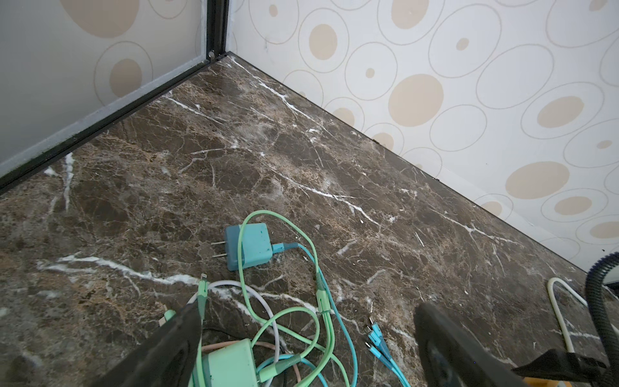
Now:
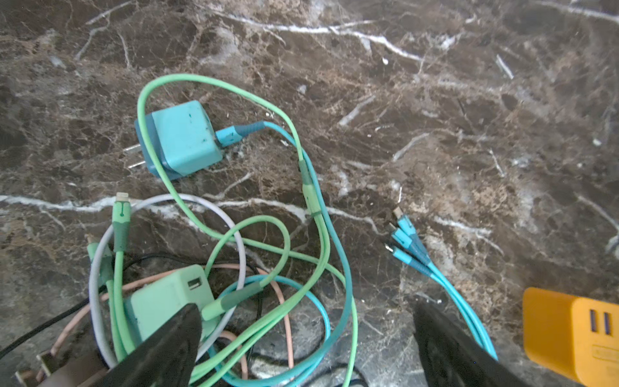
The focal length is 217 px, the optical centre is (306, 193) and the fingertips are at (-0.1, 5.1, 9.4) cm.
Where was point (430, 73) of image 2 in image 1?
[384, 234]
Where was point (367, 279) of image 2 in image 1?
[353, 368]
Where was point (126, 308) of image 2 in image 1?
[203, 366]
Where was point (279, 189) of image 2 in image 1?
[300, 289]
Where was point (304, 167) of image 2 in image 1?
[319, 278]
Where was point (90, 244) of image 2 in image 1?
[167, 311]
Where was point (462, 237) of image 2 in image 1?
[407, 343]
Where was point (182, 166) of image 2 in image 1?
[250, 263]
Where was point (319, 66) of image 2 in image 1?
[327, 215]
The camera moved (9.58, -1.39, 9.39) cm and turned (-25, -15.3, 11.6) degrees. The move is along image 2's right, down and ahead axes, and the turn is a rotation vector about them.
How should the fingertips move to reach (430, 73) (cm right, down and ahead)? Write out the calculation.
Same point in image 1: (384, 234)
Lens distortion: small, but non-square pixels can throw off triangulation
Depth ≈ 20.2 cm
Right of the camera ≈ 11.6 cm
Down from the camera ≈ -10.5 cm
Offset = (right, down, depth) - fingertips = (11.6, -10.5, 20.2) - (-0.1, 5.1, 9.4) = (11.7, -15.6, 10.8) cm
Between the fingers? no
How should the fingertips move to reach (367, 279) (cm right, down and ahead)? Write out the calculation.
Same point in image 1: (353, 368)
Lens distortion: small
Corrected for the turn = (353, 368) rotated by (25, 15.3, -11.6) degrees = (425, 240)
Parallax in x = 425 - 367 = 58 px
Pixels from centre = 425 - 306 = 119 px
Depth = (focal length * move right - pixels from centre * move ahead) / parallax = (217 * 9.58 - 119 * 9.39) / 58 = (2078.86 - 1117.41) / 58 = 961.45 / 58 = 16.6 cm
Right of the camera ≈ 4.6 cm
Down from the camera ≈ 6.1 cm
Offset = (right, down, depth) - fingertips = (4.6, 6.1, 16.6) - (-0.1, 5.1, 9.4) = (4.7, 1.0, 7.2) cm
Between the fingers? no
